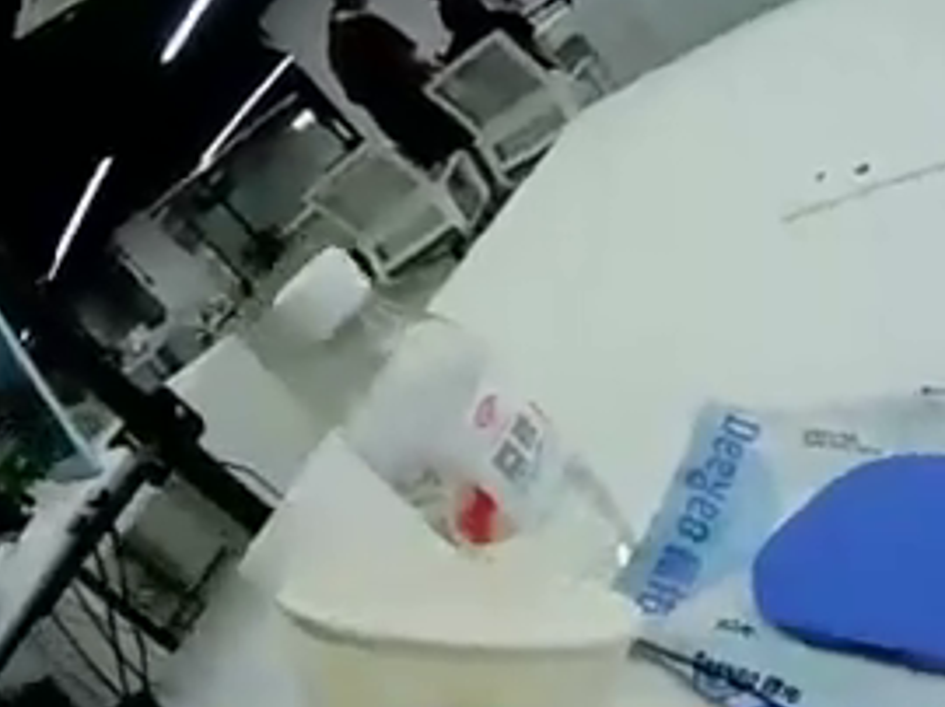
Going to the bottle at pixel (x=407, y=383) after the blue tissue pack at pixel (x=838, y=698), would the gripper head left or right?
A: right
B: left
B
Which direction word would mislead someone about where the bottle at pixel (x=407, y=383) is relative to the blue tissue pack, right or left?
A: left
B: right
B
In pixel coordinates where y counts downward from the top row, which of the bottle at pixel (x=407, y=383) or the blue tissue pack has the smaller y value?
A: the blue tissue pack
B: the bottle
B
